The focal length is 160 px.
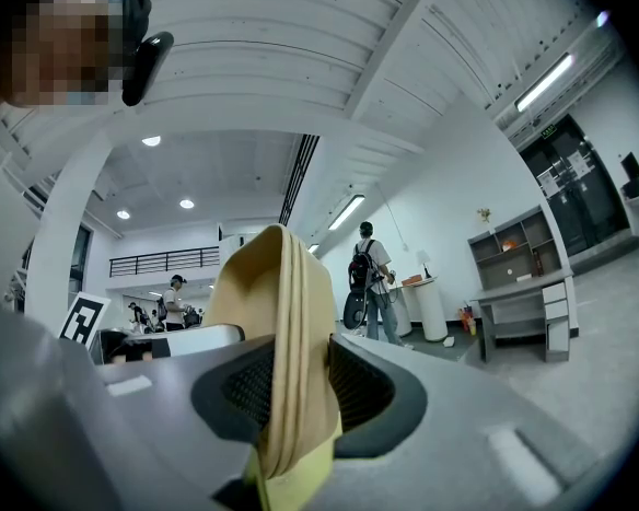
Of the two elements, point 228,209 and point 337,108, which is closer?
point 337,108

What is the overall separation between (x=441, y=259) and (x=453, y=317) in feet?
2.48

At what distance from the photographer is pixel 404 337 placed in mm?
2009

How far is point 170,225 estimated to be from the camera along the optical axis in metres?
5.11

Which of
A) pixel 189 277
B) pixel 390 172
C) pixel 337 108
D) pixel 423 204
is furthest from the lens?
pixel 189 277

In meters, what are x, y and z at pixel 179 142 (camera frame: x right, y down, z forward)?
(-3.607, -2.935, 2.968)

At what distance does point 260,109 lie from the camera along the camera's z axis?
3.241 ft

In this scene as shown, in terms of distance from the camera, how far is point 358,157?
2.04m

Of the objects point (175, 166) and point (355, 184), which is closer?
point (355, 184)

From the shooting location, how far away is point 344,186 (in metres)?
2.63

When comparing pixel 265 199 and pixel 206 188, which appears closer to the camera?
pixel 206 188

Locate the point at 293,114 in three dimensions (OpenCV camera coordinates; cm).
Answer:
(-20.2, -115.4, 109.3)

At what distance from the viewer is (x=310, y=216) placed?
3.10 meters

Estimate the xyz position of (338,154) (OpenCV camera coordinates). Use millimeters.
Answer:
(230, -1177, 1751)

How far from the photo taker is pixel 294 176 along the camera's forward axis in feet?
10.82

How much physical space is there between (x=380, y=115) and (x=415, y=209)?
130.5 centimetres

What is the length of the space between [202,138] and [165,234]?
4.12 metres

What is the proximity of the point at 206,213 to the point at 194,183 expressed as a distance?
1.24 metres

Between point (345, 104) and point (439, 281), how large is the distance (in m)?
2.32

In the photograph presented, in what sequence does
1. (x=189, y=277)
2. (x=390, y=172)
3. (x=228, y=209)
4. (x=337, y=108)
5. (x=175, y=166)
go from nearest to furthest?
1. (x=337, y=108)
2. (x=390, y=172)
3. (x=175, y=166)
4. (x=189, y=277)
5. (x=228, y=209)

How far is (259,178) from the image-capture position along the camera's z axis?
18.209 feet

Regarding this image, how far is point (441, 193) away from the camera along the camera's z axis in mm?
1708

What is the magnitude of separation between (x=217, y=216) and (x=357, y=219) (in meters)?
5.21
